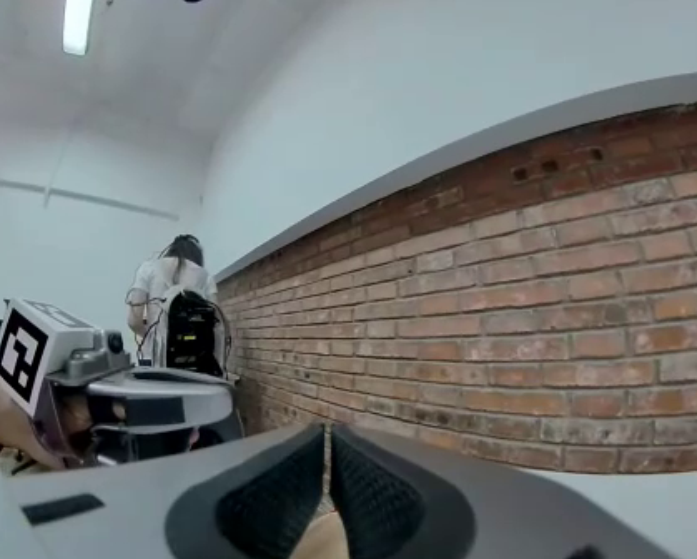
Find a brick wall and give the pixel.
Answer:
(589,325)

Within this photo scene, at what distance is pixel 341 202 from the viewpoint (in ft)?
2.74

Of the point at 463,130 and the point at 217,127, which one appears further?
the point at 217,127

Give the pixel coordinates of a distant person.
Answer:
[172, 280]

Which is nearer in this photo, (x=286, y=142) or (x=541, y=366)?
(x=541, y=366)

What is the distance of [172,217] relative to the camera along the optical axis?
212.3 centimetres

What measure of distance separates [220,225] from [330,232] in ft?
3.71

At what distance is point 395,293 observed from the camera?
76.9 cm

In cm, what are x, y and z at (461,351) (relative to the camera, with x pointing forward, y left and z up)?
(59.3, -28.6, -17.7)

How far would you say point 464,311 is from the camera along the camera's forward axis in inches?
23.97

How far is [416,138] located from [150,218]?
2.44m

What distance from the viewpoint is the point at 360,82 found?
852 millimetres

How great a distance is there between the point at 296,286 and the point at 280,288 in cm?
15.4

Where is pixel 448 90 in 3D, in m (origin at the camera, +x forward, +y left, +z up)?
(0.584, -0.272, 0.508)

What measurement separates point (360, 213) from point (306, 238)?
1.080ft

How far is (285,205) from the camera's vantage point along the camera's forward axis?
1064 millimetres

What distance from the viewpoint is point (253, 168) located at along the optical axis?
143.2cm

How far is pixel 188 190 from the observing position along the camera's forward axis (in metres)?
2.29

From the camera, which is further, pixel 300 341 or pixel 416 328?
pixel 300 341
